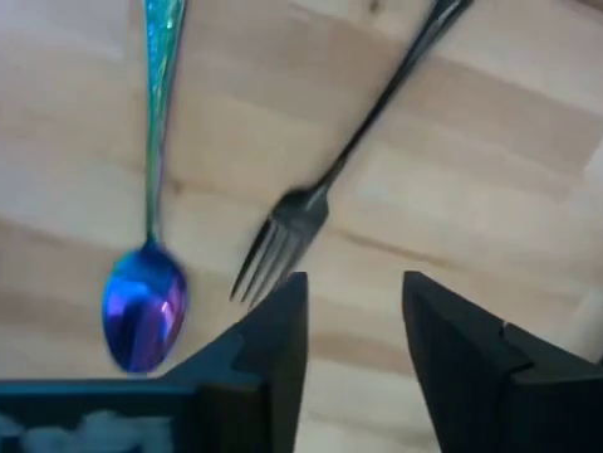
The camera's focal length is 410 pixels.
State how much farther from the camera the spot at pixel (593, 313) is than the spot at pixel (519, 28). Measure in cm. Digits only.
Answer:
6.6
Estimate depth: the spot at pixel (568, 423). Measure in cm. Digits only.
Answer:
4.6
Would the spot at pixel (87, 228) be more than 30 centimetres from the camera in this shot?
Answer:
no
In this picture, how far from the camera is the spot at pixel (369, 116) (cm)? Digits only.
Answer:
18.0
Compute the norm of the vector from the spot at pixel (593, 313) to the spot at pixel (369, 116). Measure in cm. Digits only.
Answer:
17.9
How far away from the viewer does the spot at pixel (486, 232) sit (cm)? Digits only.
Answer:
20.5
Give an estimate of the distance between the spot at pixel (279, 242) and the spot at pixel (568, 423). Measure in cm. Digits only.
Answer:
16.9
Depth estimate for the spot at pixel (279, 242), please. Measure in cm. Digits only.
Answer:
20.9
